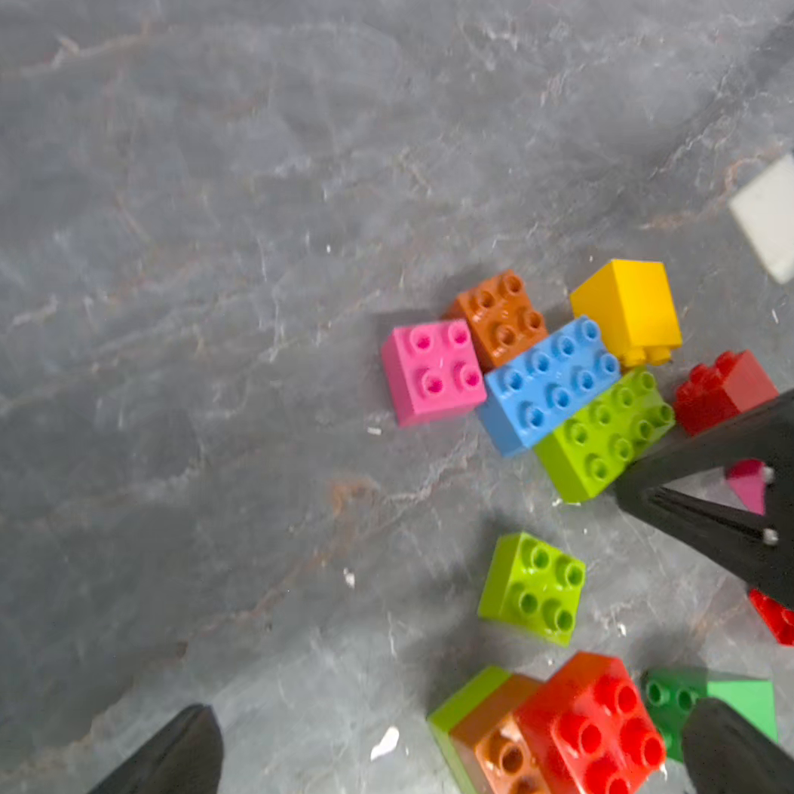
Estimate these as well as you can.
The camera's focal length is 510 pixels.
Query: Is the pink brick @ (746, 485) to the gripper's left or to its right?
Result: right
Query: Along the approach direction, how far must the gripper still advance to reach the pink brick @ (746, 485) in inches? Round it. Leave out the unit.
Result: 7
